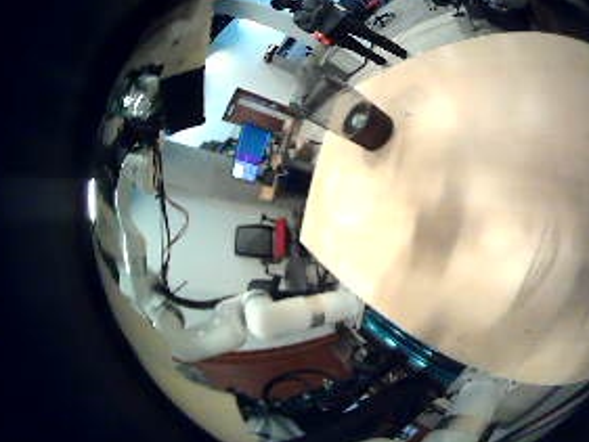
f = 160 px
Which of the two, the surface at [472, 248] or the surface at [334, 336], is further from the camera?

surface at [334, 336]

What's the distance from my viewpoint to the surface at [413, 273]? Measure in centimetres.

23.5

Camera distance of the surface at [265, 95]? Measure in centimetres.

335.7

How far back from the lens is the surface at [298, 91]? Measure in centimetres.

25.2

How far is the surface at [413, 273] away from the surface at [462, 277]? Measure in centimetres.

9.5

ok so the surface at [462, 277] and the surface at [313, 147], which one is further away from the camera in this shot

surface at [313, 147]

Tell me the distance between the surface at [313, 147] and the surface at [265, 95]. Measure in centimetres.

228.3

